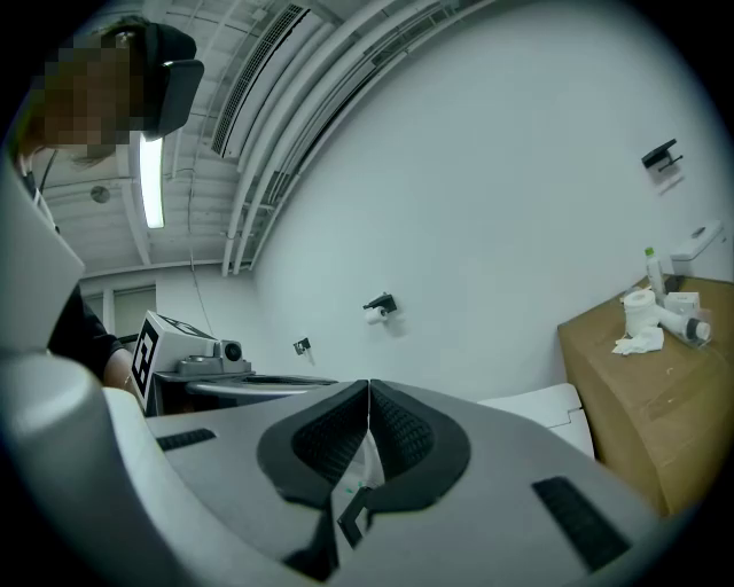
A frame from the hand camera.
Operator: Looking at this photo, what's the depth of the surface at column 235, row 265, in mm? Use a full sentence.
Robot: The camera sees the surface at column 235, row 265 at a depth of 2207 millimetres.
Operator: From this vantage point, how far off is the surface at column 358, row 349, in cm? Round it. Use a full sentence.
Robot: From where the picture was taken, the surface at column 358, row 349 is about 126 centimetres away.
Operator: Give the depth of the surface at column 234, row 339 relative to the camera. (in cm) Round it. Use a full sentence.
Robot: From the viewpoint of this photo, the surface at column 234, row 339 is 208 centimetres away.
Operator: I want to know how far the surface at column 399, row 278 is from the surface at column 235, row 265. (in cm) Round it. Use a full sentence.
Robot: Between the surface at column 399, row 278 and the surface at column 235, row 265, the distance is 252 centimetres.
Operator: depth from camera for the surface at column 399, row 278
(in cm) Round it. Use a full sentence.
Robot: Looking through the camera, the surface at column 399, row 278 is about 98 centimetres away.
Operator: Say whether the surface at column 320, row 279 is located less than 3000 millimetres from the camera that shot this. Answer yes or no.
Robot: yes
